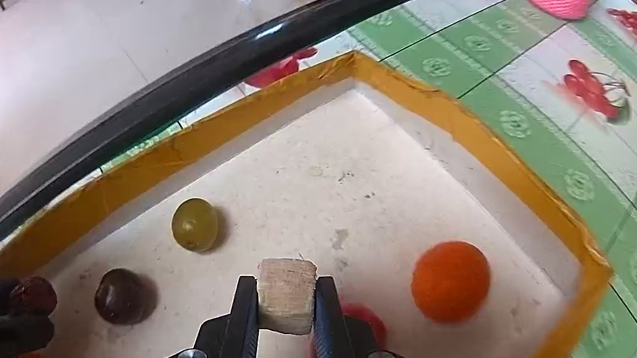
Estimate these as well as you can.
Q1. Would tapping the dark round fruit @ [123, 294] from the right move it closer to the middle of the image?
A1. no

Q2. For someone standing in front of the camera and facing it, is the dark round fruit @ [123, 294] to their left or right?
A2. right

